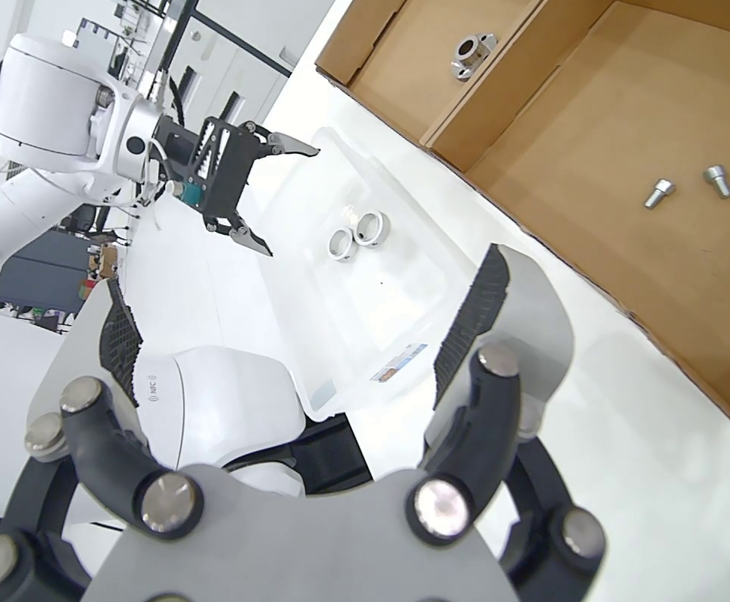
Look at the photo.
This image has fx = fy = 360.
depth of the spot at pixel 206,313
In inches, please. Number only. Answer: 100.9
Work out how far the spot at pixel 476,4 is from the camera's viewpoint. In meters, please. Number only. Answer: 0.418
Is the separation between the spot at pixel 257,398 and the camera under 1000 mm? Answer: yes
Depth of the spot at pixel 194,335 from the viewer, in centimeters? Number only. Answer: 263.2
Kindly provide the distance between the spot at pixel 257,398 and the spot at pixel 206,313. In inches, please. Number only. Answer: 90.8
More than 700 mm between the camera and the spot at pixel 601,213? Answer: no
